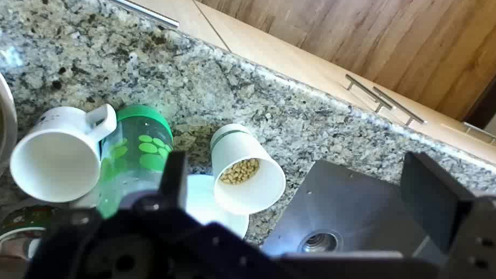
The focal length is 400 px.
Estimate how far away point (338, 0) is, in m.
1.449
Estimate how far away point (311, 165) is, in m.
0.628
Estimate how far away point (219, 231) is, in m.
0.095
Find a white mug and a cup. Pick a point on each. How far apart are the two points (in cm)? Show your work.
White mug: pixel (55, 156), depth ~ 50.6 cm
Cup: pixel (245, 198), depth ~ 53.0 cm
Gap in the image plane ~ 25.0 cm
Depth gap = 53.0 - 50.6 = 2.4 cm
Straight-line distance = sqrt(gap in the image plane**2 + depth gap**2) = sqrt(25.0**2 + 2.4**2) = 25.1 cm
